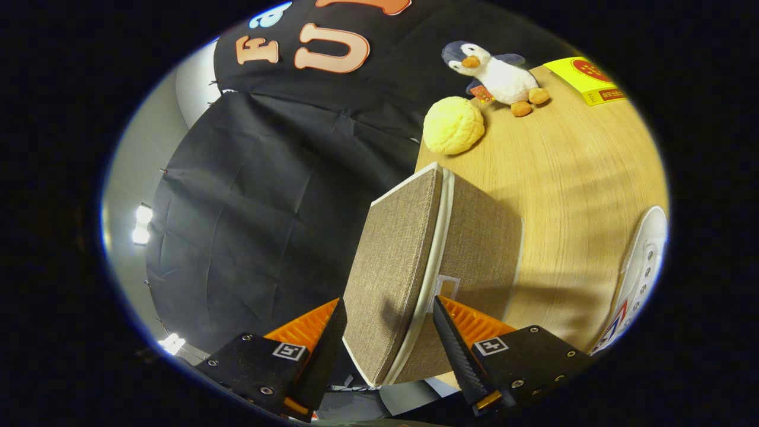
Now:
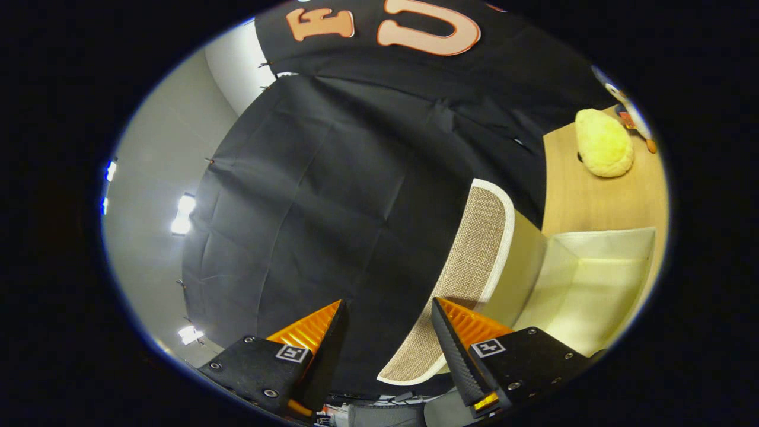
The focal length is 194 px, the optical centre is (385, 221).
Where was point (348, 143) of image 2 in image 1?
[268, 152]
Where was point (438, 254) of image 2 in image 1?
[342, 240]
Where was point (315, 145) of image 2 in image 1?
[243, 155]
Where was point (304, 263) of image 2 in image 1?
[236, 254]
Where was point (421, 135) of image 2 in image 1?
[326, 142]
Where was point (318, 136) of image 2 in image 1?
[246, 147]
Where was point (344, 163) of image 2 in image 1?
[264, 169]
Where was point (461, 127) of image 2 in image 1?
[360, 132]
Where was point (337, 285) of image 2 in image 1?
[264, 272]
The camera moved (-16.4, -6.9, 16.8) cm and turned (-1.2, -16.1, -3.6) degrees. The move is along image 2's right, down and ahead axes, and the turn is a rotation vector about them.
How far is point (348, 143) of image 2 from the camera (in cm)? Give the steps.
Match in image 1: (268, 152)
Lens distortion: too large to triangulate
Depth by eye ≈ 73.7 cm
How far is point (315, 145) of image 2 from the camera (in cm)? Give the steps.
Match in image 1: (243, 155)
Lens distortion: too large to triangulate
Depth by eye ≈ 73.9 cm
